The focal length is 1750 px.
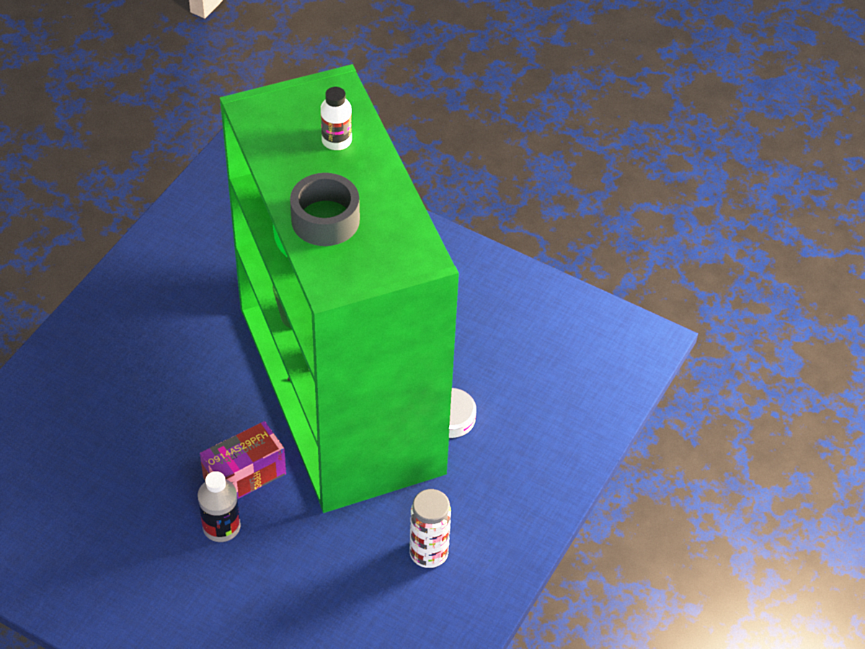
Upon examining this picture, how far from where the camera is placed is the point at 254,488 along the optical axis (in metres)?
2.888

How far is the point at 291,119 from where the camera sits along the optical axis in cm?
268.1

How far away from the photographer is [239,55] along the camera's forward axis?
4.471 m

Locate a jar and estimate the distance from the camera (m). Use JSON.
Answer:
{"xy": [429, 528], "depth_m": 2.709}

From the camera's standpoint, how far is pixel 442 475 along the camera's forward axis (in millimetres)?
2920

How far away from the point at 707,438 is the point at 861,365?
0.418 metres

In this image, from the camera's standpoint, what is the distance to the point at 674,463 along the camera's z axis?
3742 millimetres

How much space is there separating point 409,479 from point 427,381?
0.264m

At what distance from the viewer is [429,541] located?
2740 mm

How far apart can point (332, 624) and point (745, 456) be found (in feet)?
4.335

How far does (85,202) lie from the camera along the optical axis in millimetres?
4152

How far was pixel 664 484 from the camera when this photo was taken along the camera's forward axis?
370.8cm

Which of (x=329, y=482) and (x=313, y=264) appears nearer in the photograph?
(x=313, y=264)

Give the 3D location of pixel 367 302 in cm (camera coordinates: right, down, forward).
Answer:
(-9.1, -3.1, 247.6)

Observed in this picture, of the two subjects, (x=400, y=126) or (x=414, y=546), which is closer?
(x=414, y=546)

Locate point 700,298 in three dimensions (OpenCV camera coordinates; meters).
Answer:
(0.616, -0.059, 4.020)

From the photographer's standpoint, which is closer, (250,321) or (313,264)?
(313,264)

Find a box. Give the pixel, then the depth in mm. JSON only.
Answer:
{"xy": [246, 458], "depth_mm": 2837}

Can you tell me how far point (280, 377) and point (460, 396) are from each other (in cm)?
31.5
